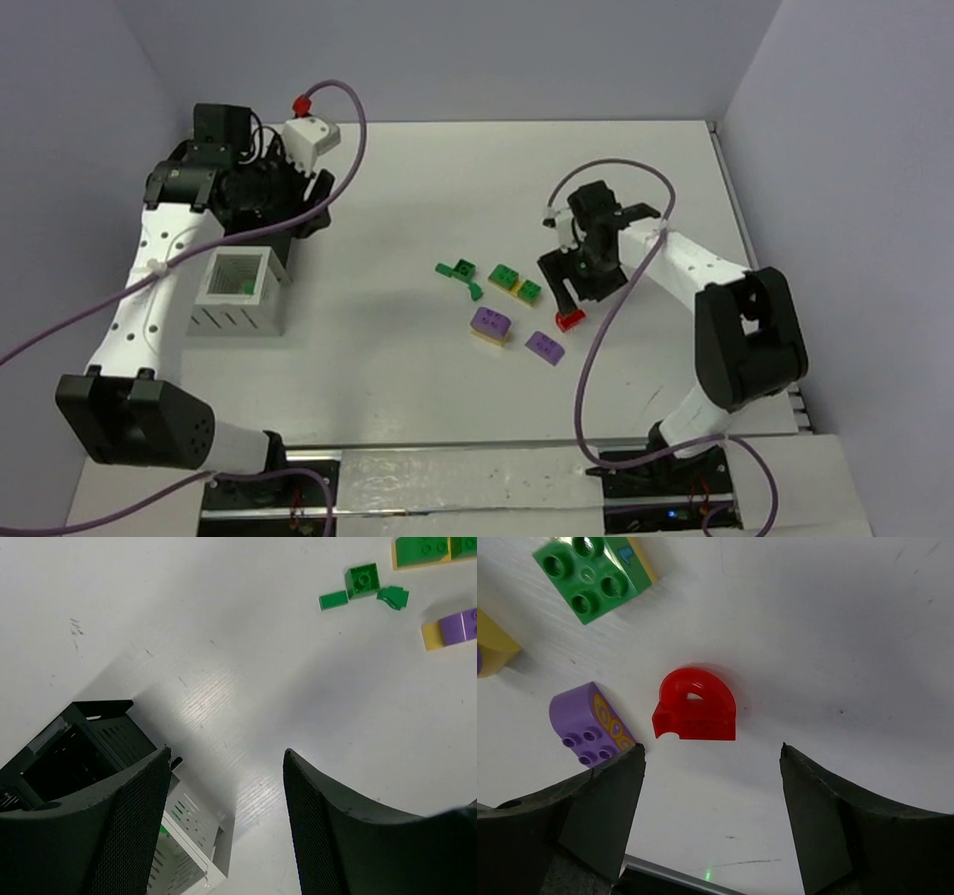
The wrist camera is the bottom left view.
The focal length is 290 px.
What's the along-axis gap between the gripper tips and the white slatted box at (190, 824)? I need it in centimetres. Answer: 2.6
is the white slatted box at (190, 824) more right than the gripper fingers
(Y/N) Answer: N
